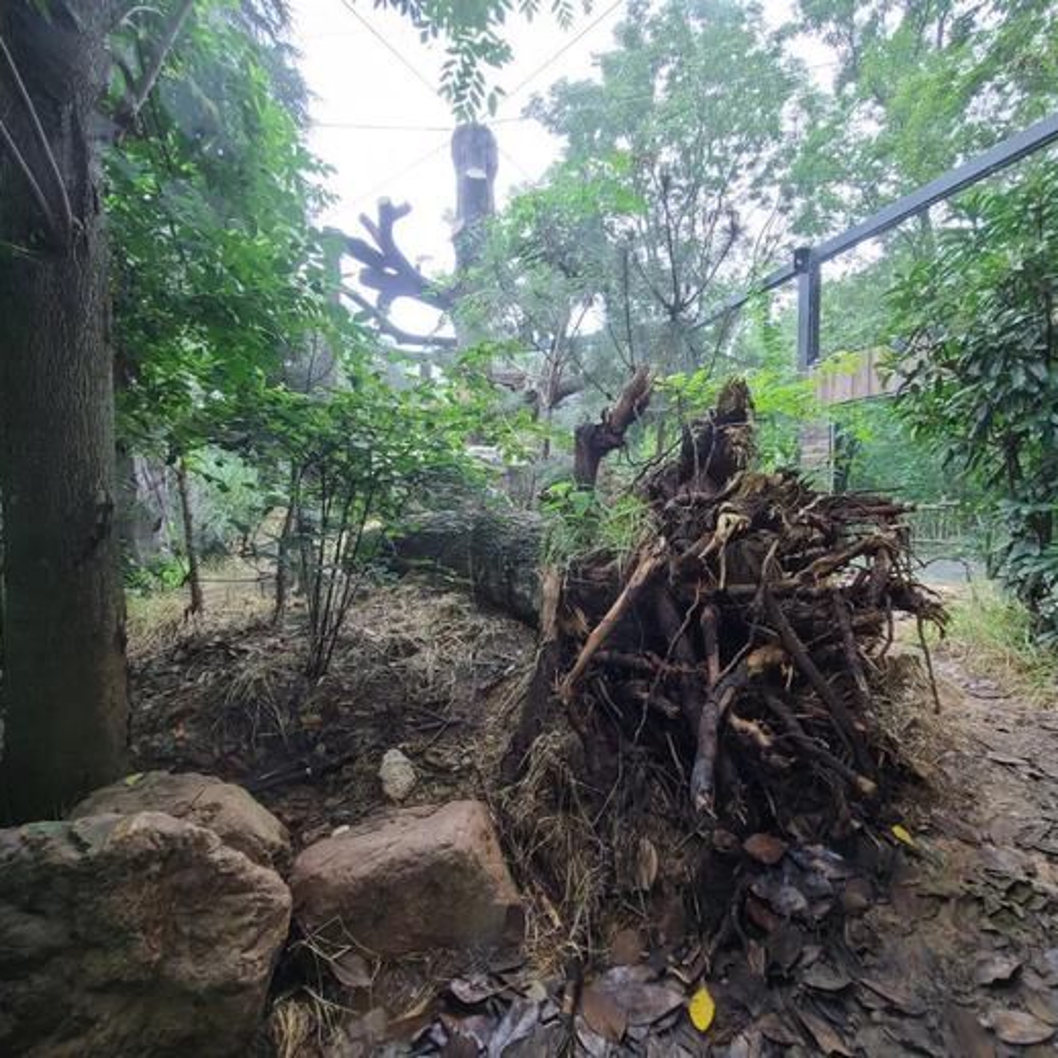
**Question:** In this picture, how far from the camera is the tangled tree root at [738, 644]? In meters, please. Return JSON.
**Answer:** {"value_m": 1.8}

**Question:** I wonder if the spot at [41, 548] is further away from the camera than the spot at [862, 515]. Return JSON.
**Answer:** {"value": false}

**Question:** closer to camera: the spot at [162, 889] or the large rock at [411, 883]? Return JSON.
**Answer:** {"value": "spot at [162, 889]"}

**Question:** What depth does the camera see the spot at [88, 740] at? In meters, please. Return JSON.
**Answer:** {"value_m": 1.5}

